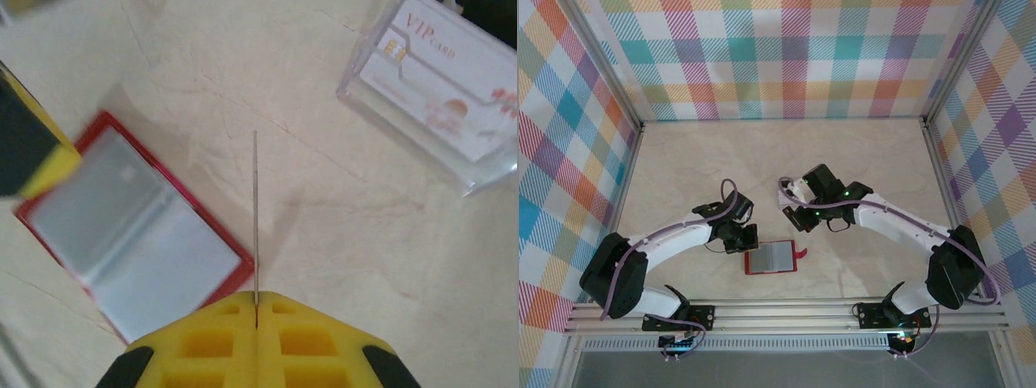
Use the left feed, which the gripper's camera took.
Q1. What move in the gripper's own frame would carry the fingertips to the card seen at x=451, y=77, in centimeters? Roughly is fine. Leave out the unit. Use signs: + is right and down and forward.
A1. 10, -5, 11

